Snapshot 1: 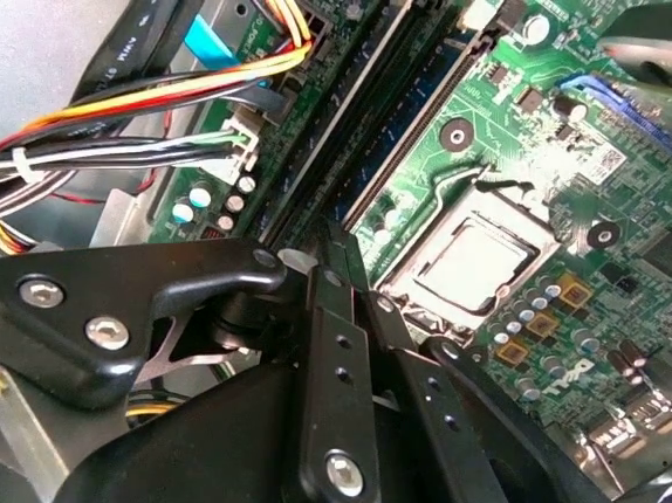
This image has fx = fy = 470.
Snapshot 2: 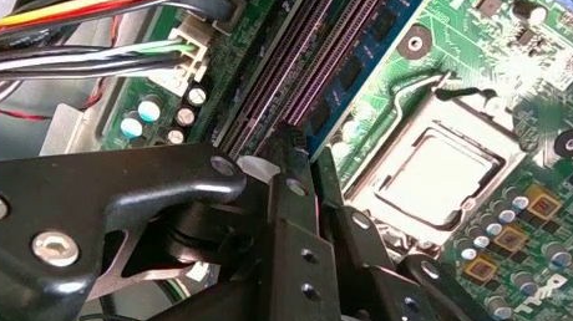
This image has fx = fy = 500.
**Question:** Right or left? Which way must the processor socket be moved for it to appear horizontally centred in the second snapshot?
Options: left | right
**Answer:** left

